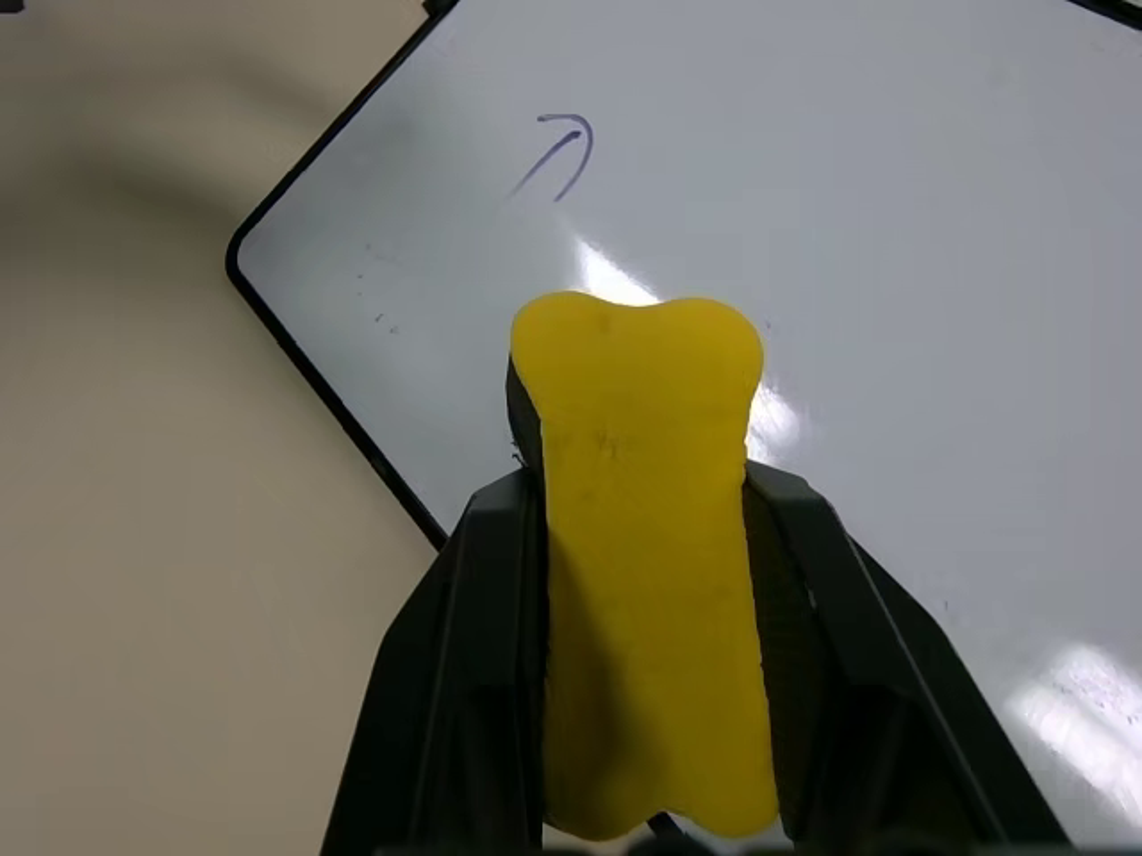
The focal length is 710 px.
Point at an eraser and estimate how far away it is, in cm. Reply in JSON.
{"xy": [650, 553], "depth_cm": 8.5}
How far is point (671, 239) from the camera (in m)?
0.182
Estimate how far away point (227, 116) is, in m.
0.246
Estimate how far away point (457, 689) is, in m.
0.062
